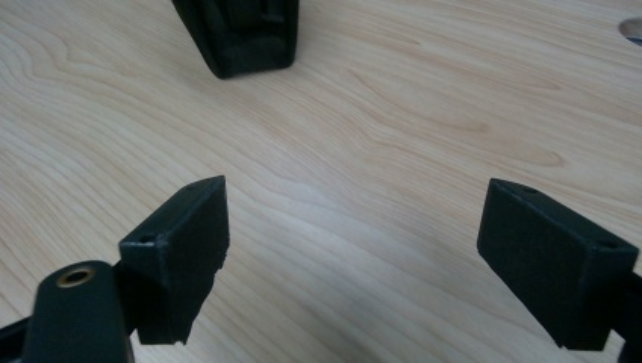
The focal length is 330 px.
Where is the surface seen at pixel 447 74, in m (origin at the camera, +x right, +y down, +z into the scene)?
(0.086, -0.072, 0.223)

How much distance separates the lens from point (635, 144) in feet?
0.592

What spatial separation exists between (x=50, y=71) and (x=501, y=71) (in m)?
0.326

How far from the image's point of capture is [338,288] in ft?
0.460

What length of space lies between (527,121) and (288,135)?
0.142m

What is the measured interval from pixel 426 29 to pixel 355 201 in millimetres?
173

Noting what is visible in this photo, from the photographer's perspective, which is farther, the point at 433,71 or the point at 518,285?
the point at 433,71

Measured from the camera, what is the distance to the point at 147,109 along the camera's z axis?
214 millimetres

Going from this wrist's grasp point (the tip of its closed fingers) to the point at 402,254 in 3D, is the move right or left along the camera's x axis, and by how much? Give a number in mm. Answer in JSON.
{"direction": "right", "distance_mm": 28}

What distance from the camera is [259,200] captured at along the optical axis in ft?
0.553

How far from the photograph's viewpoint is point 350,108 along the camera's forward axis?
0.207m

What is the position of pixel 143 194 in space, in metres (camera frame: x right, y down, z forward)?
(-0.094, 0.007, 0.174)

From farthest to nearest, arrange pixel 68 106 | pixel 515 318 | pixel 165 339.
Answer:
1. pixel 68 106
2. pixel 515 318
3. pixel 165 339

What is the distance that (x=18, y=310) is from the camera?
0.138 metres

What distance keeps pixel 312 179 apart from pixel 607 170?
155 mm

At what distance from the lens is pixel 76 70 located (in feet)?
0.802

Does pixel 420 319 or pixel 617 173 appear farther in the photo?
pixel 617 173

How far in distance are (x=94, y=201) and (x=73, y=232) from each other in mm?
18

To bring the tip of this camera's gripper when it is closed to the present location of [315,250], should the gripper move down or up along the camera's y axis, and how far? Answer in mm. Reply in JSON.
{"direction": "down", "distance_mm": 25}

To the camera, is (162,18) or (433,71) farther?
(162,18)

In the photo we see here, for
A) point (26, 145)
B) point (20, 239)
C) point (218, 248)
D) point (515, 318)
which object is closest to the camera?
point (218, 248)

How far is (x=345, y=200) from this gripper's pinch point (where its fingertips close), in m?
0.054

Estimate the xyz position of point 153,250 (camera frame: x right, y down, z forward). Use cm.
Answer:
(-3.2, 1.3, 6.3)

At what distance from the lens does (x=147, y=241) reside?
0.064 m

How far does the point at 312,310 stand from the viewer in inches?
5.33

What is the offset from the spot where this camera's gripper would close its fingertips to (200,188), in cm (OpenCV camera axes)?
(-4.1, -0.5, -2.4)
